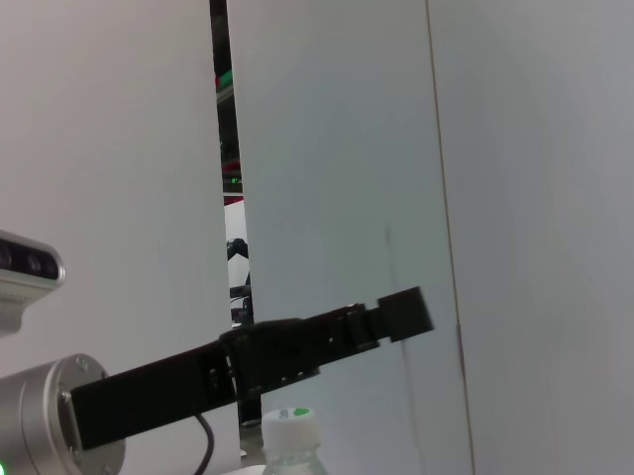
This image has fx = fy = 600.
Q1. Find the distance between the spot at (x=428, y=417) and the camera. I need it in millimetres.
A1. Around 610 mm

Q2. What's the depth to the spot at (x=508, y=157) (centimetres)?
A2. Around 51.9 cm

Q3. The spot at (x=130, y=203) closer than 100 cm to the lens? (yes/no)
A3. Yes

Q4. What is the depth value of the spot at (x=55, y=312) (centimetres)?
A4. Around 75.6 cm

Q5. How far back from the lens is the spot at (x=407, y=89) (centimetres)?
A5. Around 61.5 cm

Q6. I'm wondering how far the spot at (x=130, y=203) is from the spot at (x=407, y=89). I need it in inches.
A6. Around 16.4 in

